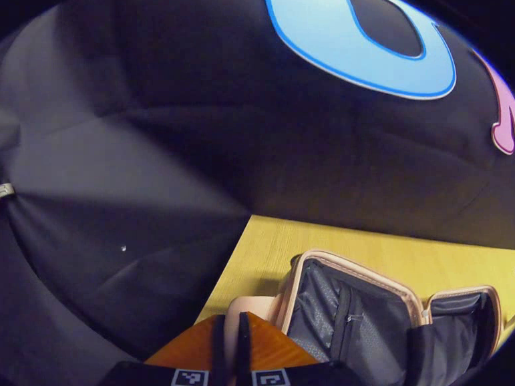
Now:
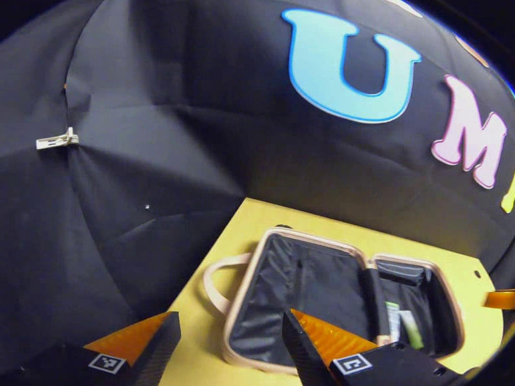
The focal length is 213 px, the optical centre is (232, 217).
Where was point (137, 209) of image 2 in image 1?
[111, 254]
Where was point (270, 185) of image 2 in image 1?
[281, 196]
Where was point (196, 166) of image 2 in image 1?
[174, 188]
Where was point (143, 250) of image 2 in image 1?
[133, 298]
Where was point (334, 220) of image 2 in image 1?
[371, 233]
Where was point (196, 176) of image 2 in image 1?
[179, 200]
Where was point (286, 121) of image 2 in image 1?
[293, 105]
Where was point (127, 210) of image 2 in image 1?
[98, 257]
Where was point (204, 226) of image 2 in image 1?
[205, 257]
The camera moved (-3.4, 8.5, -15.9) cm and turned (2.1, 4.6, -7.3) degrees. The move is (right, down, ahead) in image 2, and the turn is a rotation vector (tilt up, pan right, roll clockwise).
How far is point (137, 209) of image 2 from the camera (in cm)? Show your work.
Match in image 1: (111, 254)
Lens distortion: too large to triangulate
Estimated depth ≈ 49.4 cm
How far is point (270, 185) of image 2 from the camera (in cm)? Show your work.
Match in image 1: (281, 196)
Lens distortion: too large to triangulate
Estimated depth ≈ 57.5 cm
